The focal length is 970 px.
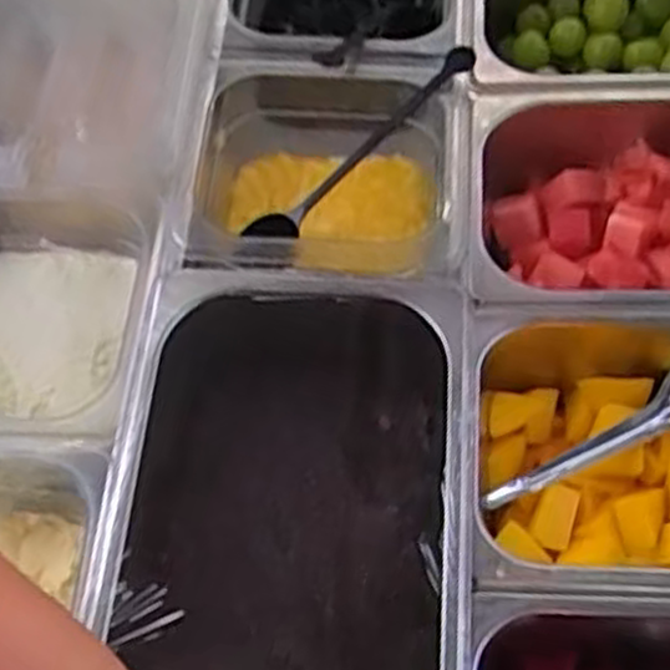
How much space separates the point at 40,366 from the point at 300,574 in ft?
0.67

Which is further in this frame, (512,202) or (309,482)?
(512,202)

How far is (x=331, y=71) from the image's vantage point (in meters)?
0.65

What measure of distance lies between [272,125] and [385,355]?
0.22m

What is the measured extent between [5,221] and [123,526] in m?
0.24

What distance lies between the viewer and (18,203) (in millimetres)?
612

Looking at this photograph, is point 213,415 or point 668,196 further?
point 668,196

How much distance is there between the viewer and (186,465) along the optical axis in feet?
1.78

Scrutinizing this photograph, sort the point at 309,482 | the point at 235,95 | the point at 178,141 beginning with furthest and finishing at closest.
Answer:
the point at 235,95 → the point at 178,141 → the point at 309,482

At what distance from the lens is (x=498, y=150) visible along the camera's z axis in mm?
653

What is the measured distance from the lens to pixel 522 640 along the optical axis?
1.595 feet

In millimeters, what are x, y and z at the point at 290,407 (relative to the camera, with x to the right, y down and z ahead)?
(-26, 43, 568)

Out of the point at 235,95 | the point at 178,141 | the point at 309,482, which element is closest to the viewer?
the point at 309,482

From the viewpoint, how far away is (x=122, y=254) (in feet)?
2.04

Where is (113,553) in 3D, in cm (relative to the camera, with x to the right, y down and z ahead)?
(-10.8, 10.6, 47.0)

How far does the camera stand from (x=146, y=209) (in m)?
0.59

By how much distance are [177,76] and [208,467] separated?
26.4cm

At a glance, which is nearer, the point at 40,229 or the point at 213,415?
the point at 213,415

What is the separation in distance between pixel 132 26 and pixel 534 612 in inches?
18.18

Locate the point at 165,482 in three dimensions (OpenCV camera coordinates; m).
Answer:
(-0.094, 0.082, 0.537)

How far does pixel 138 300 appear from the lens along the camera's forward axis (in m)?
0.56

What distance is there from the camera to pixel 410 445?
0.56 metres

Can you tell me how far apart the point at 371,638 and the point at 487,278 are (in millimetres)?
215
